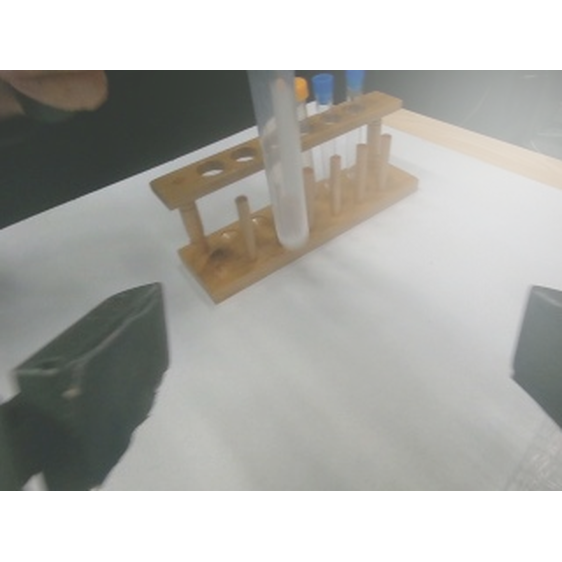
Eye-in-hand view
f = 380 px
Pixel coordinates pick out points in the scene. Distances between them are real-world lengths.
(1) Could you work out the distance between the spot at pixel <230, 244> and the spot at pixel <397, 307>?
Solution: about 15.1 cm
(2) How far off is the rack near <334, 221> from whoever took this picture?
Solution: about 34.5 cm
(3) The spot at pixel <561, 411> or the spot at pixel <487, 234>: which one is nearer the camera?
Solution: the spot at pixel <561, 411>
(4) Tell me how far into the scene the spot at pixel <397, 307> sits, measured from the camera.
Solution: about 28.8 cm
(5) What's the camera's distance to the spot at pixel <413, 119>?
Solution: about 54.9 cm
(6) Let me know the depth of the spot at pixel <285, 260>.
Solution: about 32.8 cm
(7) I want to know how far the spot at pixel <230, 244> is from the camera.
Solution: about 33.7 cm
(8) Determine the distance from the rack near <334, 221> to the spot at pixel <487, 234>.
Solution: about 13.8 cm
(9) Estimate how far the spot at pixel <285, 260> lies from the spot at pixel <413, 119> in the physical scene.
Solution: about 36.6 cm
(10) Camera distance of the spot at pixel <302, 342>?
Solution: about 27.6 cm
